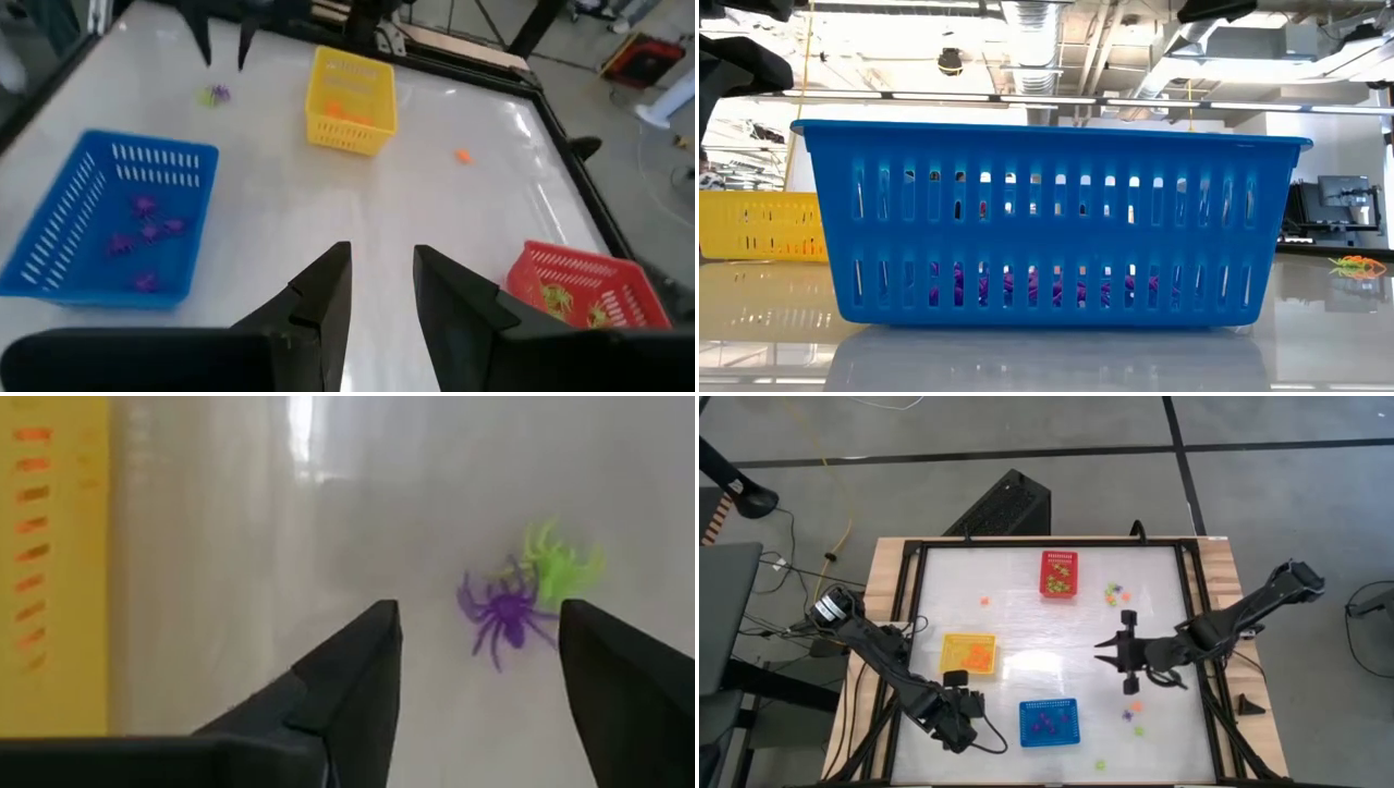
**Question:** State whether the purple spider located at x=504, y=616 appears left or right of the gripper.
**Answer:** right

**Question:** Compute the distance along the gripper's forward axis from the finger tips to the green spider located at x=558, y=567. (in centimetres)
**Answer:** 4

**Question:** Figure out whether the green spider located at x=558, y=567 lies left or right of the hand.
**Answer:** right

